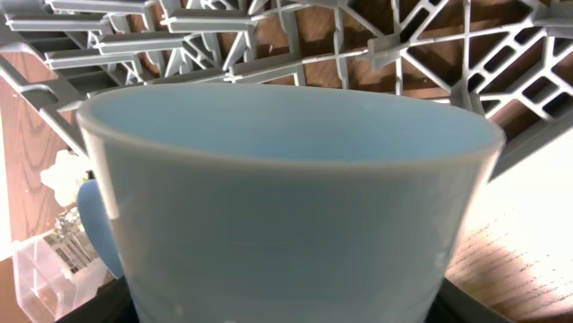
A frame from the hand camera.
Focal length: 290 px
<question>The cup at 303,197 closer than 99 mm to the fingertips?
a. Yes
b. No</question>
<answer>a.</answer>
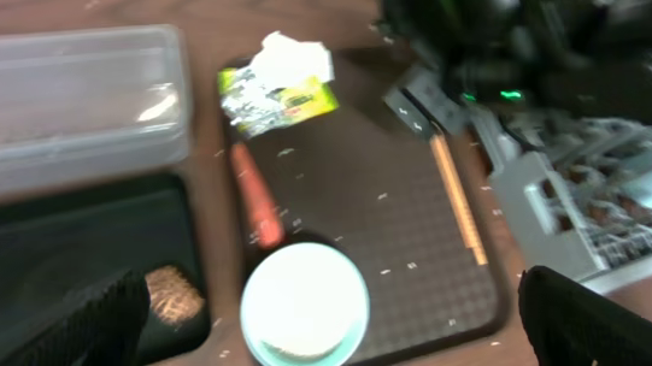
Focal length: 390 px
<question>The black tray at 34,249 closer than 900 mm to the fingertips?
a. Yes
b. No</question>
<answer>a.</answer>
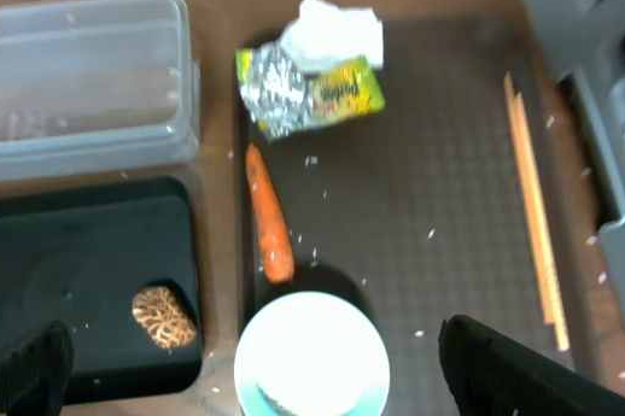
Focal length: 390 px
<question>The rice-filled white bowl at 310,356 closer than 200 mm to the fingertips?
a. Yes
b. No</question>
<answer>b.</answer>
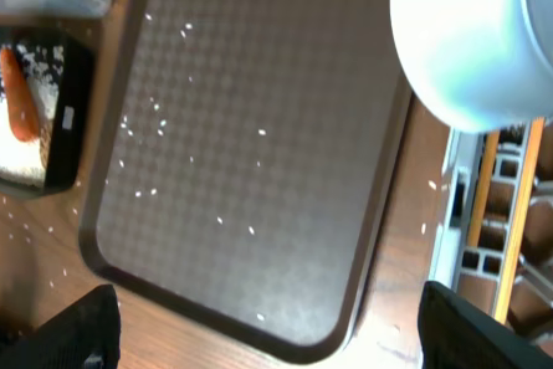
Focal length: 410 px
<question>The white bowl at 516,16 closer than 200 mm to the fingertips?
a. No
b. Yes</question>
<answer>b.</answer>
